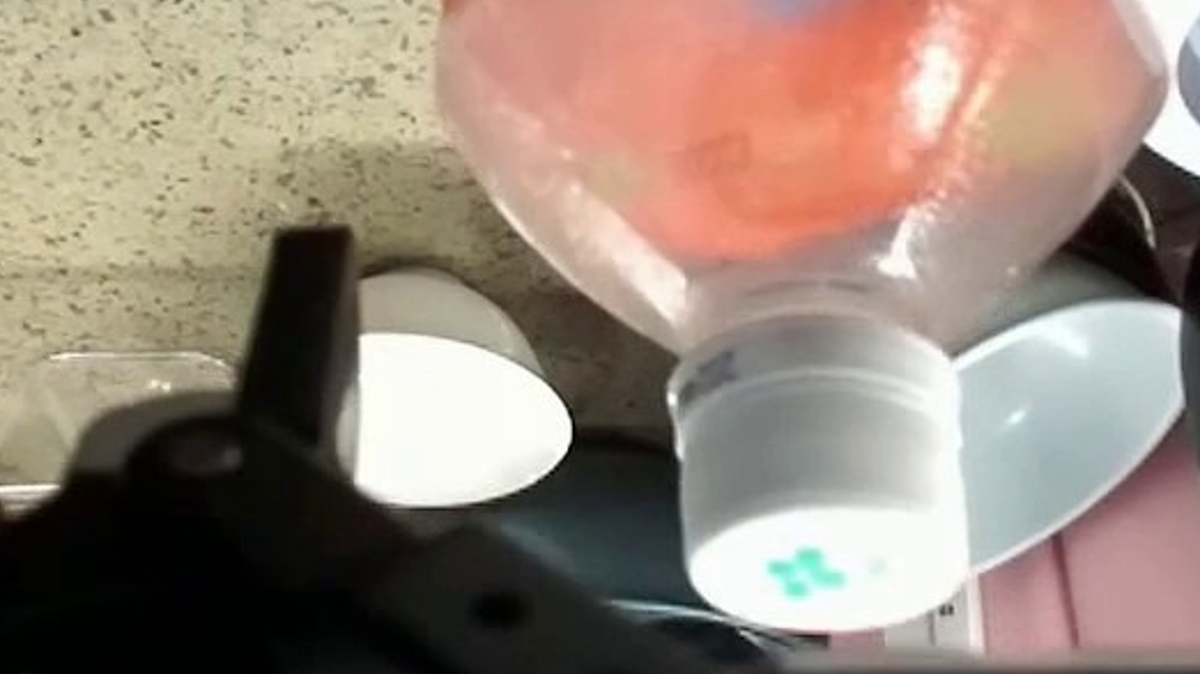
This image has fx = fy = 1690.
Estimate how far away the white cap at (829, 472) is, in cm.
18.0
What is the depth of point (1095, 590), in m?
0.59
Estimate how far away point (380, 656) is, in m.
0.09
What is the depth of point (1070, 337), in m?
0.55
